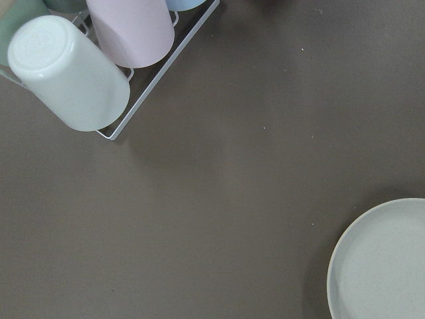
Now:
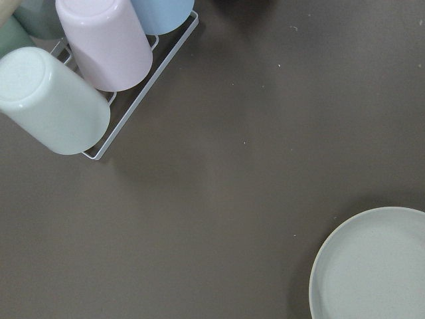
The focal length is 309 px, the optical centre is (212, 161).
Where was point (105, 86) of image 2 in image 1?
[125, 62]
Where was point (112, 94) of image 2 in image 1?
[130, 71]
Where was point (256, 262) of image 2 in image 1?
[272, 250]
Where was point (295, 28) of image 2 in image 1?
[320, 10]
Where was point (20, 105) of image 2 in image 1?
[40, 75]
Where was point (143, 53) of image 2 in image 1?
[165, 29]
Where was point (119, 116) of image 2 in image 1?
[136, 95]
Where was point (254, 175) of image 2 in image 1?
[273, 162]
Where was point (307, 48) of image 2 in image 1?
[332, 31]
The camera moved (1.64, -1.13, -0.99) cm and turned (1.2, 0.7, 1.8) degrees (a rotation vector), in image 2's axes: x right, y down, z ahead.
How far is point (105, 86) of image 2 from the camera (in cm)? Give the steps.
Match in image 1: (125, 62)
Lens distortion: small
Without the rotation = (125, 62) rotated by (-1.2, -0.7, -1.8) degrees = (119, 72)
Disparity in x = 119 - 105 = 14 px
Pixels from centre = 119 - 212 = -93 px
Depth = (focal length × move right - pixels from centre × move ahead) / disparity = (309 × 1.64 - (-93) × (-0.99)) / 14 = (506.76 - 92.07) / 14 = 414.69 / 14 = 29.6 cm
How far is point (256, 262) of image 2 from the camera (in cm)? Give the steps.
Match in image 1: (272, 250)
Lens distortion: small
Without the rotation = (272, 250) rotated by (-1.2, -0.7, -1.8) degrees = (271, 255)
Disparity in x = 271 - 256 = 15 px
Pixels from centre = 271 - 212 = 59 px
Depth = (focal length × move right - pixels from centre × move ahead) / disparity = (309 × 1.64 - 59 × (-0.99)) / 15 = (506.76 - (-58.41)) / 15 = 565.17 / 15 = 37.7 cm
